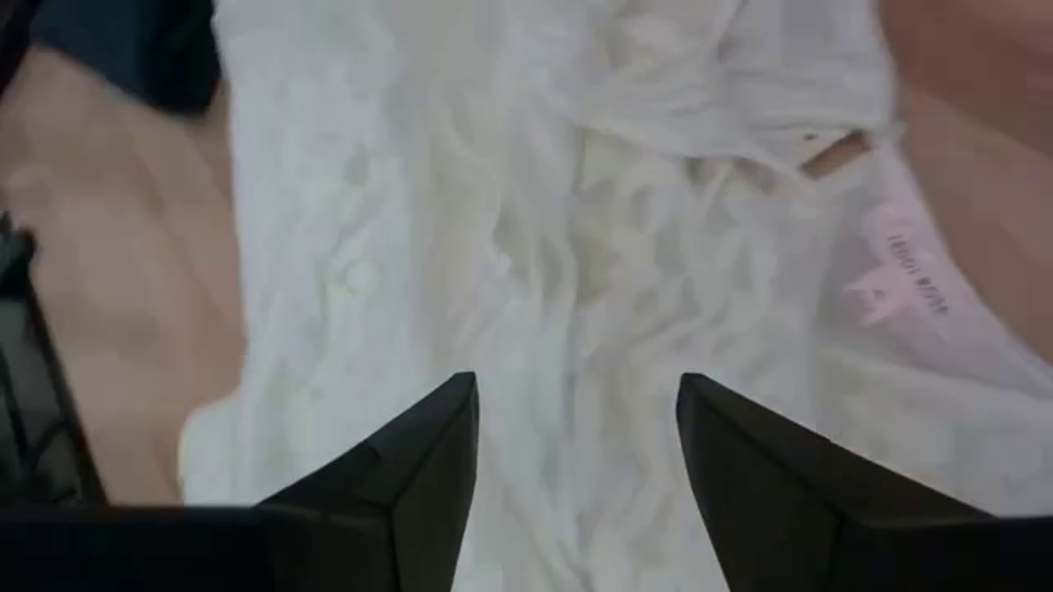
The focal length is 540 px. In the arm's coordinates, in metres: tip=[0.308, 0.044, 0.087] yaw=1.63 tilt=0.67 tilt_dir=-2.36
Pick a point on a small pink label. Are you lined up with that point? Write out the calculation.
Small pink label: pixel (892, 273)
Spot straight below the gripper: (684, 379)
Gap right in the picture ≈ 0.067 m
Gap up in the picture ≈ 0.034 m
Picture right, in the arm's axes = (cos(yaw), sin(yaw)) = (cos(1.63), sin(1.63)) = (-0.059, 0.998)
Picture up, in the arm's axes = (-sin(yaw), cos(yaw)) = (-0.998, -0.059)
Move = gap right · picture right + gap up · picture up = 0.067 · (-0.059, 0.998) + 0.034 · (-0.998, -0.059) = (-0.038, 0.065) m
New position = tip + move = (0.308, 0.044) + (-0.038, 0.065) = (0.270, 0.109) m
Length of the move = √((-0.038)² + 0.065²) = 0.075 m
Lined up (within 0.02 m)? 0.075 ≥ 0.02, so no
